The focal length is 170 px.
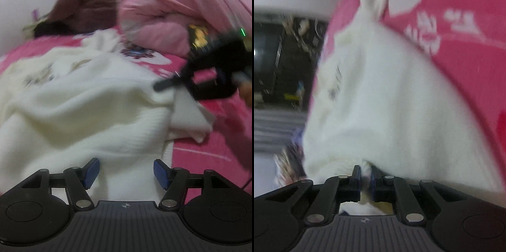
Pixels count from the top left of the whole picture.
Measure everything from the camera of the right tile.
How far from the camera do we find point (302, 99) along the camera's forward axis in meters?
2.089

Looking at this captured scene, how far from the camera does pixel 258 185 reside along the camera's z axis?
1.370 metres

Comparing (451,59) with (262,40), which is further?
(262,40)

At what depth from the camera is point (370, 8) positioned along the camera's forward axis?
290mm

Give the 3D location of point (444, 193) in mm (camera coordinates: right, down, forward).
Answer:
(34, 35, 80)

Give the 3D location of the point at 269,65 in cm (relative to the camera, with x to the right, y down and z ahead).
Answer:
(-207.6, -117.3, 262.7)

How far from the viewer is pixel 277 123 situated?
61.69 inches

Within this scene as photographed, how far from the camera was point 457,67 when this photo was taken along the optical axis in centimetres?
14.2

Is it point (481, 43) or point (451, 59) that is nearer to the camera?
point (481, 43)

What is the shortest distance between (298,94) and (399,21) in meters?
2.290

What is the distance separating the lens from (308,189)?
0.079 metres

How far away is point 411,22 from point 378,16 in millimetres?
108

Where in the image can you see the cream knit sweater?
[389, 108]

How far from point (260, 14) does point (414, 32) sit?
3.426 meters

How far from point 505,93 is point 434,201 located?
0.317ft

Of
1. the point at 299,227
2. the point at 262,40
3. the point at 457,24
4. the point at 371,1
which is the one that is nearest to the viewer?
the point at 299,227

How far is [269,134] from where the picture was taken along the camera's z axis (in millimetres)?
1554

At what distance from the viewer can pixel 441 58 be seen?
0.520 ft
